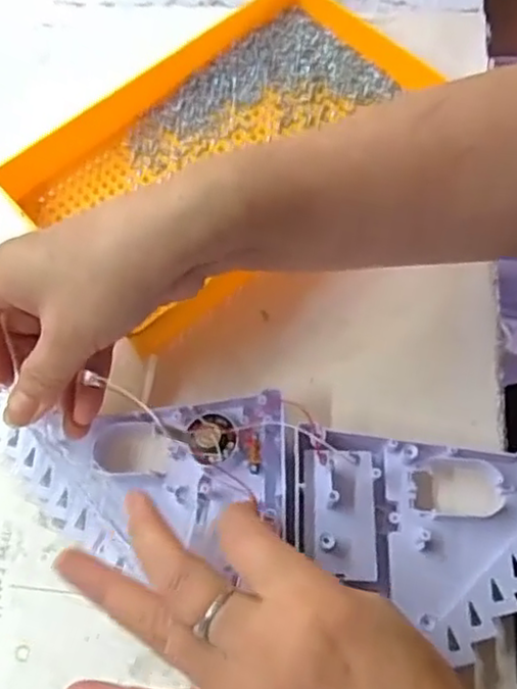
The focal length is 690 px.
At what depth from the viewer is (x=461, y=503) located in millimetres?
343

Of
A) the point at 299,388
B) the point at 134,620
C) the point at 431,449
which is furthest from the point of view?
the point at 299,388

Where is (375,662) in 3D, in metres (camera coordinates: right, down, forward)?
(0.040, 0.110, 0.245)

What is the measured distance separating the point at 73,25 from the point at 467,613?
0.461 meters

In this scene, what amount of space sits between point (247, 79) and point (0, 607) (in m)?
0.342

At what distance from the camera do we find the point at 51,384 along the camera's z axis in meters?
0.315

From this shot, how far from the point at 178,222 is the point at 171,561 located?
13.1 centimetres

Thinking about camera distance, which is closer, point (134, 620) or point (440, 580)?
point (134, 620)

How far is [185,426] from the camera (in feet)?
1.149

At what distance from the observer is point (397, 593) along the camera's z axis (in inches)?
12.48

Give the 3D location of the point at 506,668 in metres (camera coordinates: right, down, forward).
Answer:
(0.110, 0.144, 0.315)

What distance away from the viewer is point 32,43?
489 millimetres

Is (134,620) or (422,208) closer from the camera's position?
(134,620)

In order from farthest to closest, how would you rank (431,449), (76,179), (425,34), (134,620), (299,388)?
(425,34) > (76,179) > (299,388) > (431,449) > (134,620)

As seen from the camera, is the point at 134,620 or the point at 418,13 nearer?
the point at 134,620

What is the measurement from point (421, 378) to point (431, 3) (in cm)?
29.2

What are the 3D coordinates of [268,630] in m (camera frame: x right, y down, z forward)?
(0.003, 0.100, 0.247)

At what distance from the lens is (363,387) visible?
1.225 feet

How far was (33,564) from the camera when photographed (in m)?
0.345

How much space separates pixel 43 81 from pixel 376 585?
39.2 cm

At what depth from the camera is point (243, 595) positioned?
261mm

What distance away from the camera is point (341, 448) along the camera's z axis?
34.2 centimetres

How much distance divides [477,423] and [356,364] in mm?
69
